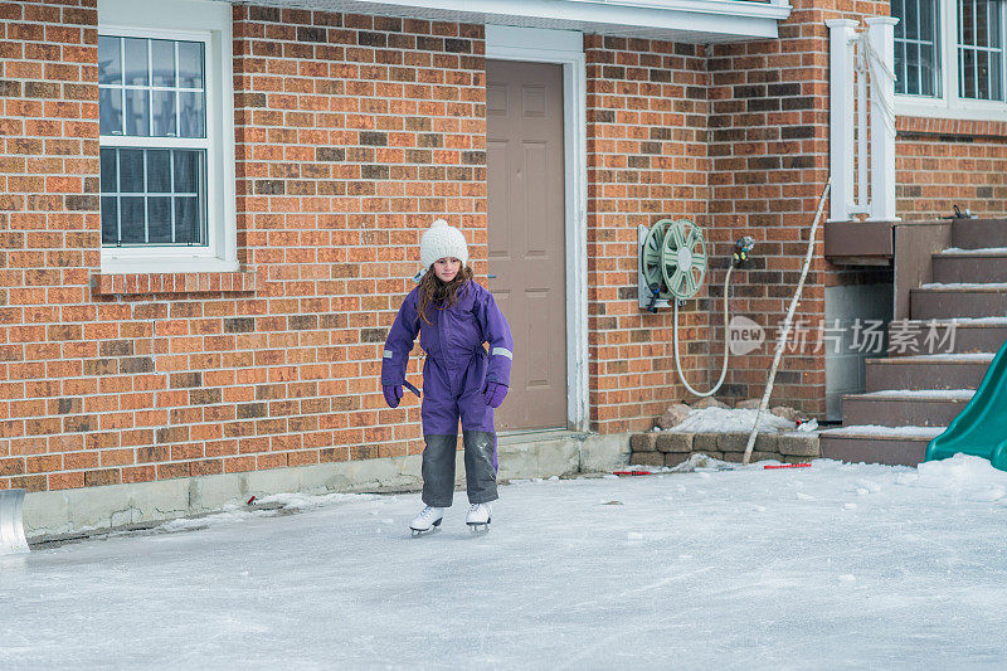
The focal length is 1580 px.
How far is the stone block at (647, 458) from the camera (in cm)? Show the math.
Opposite edges: (630, 457), (664, 458)
True size ≈ 25.3 cm
Size in the image = √((664 - 630)² + (458 - 457)²) = 34 px
Depth = focal length × true size / size in the image = 1580 × 25.3 / 34 = 1175.7 cm
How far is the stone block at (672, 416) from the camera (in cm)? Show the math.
Opposite edges: (659, 426), (687, 405)
True size ≈ 26.5 cm
Size in the image = √((687 - 659)² + (426 - 405)²) = 35 px
Depth = focal length × true size / size in the image = 1580 × 26.5 / 35 = 1196.3 cm
